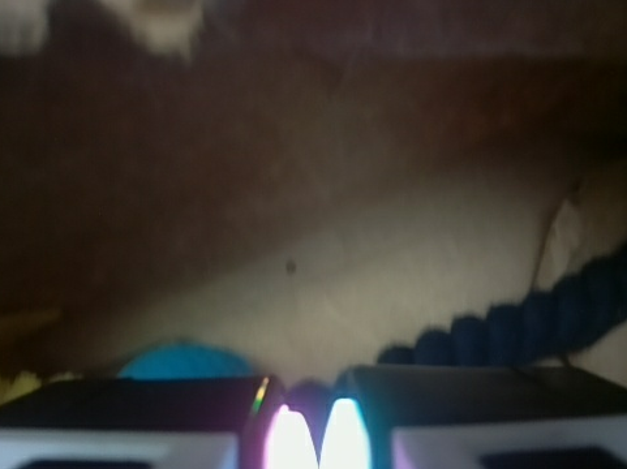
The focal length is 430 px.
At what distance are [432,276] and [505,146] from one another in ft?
0.154

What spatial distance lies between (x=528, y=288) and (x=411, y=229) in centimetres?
3.8

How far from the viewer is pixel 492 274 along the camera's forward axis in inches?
5.14

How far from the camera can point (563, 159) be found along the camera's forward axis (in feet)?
0.440

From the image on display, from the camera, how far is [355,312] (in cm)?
13.2

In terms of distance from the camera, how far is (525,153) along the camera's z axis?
13.6 cm

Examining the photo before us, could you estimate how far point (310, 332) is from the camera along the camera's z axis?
0.131m

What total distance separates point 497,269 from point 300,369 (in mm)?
67

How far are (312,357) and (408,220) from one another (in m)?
0.052

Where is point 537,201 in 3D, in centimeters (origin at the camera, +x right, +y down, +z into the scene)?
(7.0, -1.0, 13.5)

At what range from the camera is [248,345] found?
132mm

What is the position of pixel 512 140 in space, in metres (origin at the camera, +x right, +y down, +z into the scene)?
(0.062, -0.029, 0.135)

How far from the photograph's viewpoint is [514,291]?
0.419 feet

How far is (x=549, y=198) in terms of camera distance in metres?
0.135

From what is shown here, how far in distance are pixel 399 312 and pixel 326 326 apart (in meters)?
0.023

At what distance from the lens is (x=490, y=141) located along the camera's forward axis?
0.446 feet

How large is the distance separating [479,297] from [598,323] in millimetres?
32

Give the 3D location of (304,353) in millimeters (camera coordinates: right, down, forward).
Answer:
(-3, 36, 129)
